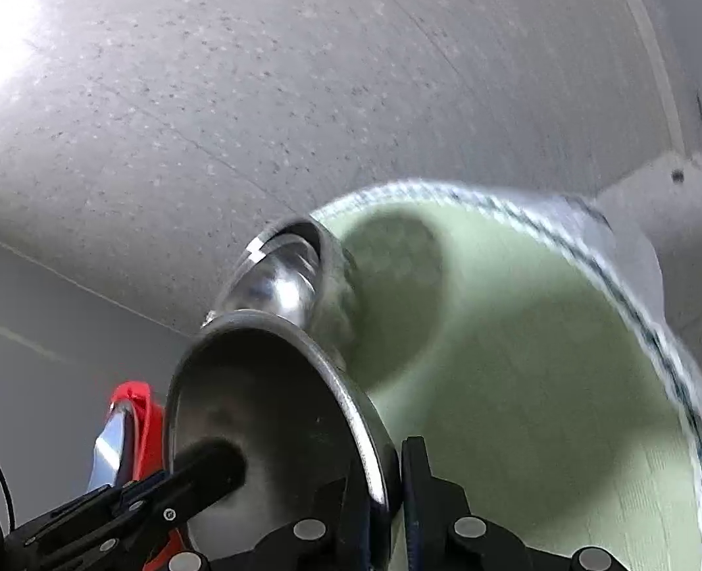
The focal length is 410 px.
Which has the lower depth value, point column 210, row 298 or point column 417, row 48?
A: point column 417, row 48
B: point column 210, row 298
A
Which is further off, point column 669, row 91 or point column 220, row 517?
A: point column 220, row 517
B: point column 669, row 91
B
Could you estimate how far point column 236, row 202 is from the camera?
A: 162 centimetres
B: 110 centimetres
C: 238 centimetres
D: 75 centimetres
B
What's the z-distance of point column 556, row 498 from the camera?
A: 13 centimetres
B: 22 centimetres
A
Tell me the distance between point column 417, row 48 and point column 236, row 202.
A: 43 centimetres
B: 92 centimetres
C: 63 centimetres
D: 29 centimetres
C
